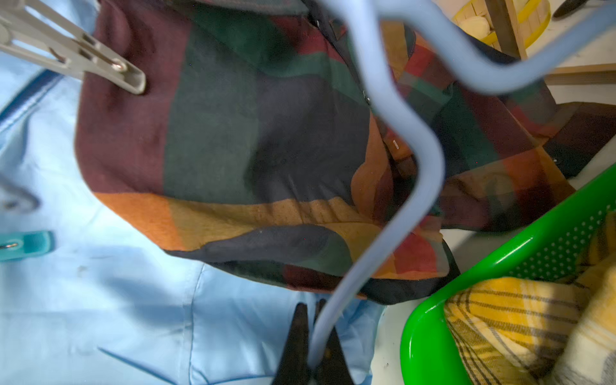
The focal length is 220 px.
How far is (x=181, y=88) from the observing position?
124 mm

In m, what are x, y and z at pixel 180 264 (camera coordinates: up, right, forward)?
(-0.053, -0.093, 0.160)

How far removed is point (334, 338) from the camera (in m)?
0.073

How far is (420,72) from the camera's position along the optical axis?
1.040ft

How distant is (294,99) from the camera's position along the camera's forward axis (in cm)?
16.1

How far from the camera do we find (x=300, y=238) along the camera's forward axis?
0.457 ft

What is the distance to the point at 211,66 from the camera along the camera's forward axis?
13.9 cm

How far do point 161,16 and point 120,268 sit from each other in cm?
14.5

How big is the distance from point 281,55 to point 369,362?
28.0cm

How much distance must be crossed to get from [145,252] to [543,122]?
0.506 metres

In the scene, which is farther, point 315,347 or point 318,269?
point 318,269

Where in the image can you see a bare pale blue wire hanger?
(427, 179)

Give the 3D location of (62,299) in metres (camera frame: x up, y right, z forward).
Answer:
(-0.058, -0.136, 0.121)

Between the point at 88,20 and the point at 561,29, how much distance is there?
2.152 feet

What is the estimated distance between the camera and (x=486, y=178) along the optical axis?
12.01 inches

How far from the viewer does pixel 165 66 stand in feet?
0.407

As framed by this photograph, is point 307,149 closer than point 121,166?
No

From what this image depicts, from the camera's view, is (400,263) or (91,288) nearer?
(91,288)
